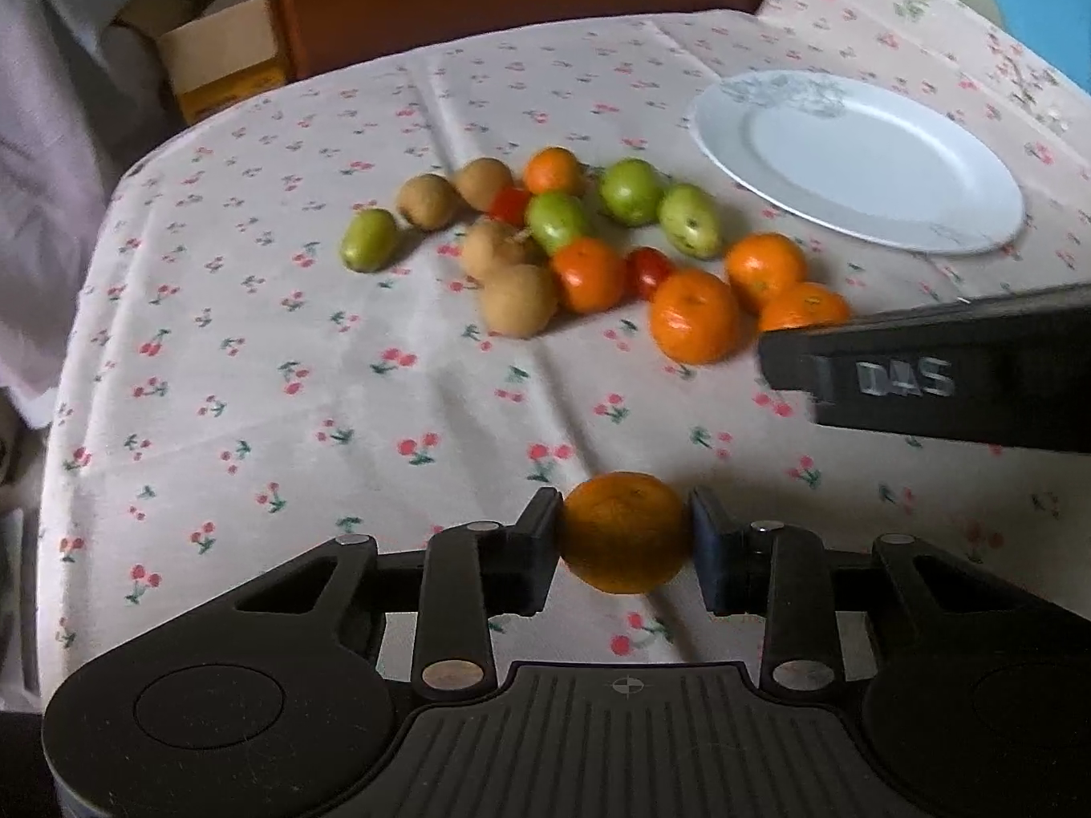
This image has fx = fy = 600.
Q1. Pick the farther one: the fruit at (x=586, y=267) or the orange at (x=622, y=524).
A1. The fruit.

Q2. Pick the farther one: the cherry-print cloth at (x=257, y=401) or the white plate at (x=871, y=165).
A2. The white plate.

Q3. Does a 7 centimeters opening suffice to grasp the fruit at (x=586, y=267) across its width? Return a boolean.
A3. True

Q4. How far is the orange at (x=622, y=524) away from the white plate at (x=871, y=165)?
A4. 11.3 inches.

